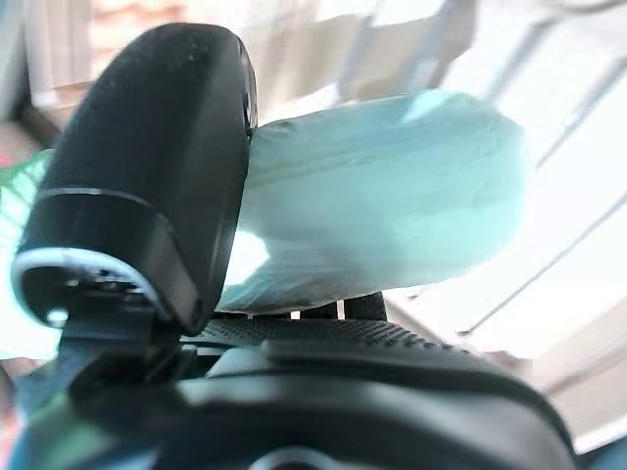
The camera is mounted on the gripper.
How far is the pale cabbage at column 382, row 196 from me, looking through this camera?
About 0.087 metres from the camera.
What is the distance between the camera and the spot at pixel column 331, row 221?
About 0.087 metres.
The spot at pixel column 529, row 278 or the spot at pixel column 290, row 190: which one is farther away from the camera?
The spot at pixel column 529, row 278 is further.
